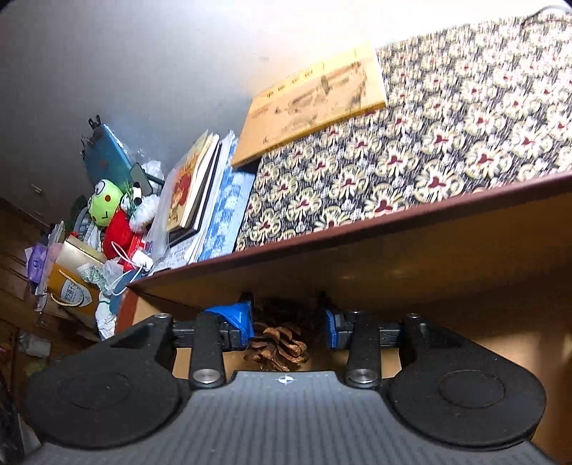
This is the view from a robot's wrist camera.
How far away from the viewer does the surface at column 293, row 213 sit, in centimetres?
~28.2 cm
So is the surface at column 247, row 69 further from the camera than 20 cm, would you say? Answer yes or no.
yes
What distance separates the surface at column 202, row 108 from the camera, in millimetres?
~507 mm
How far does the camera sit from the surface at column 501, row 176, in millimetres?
~156 mm
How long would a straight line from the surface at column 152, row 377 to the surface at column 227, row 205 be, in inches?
~14.1 in
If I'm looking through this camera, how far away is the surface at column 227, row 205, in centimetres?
~39.6 cm
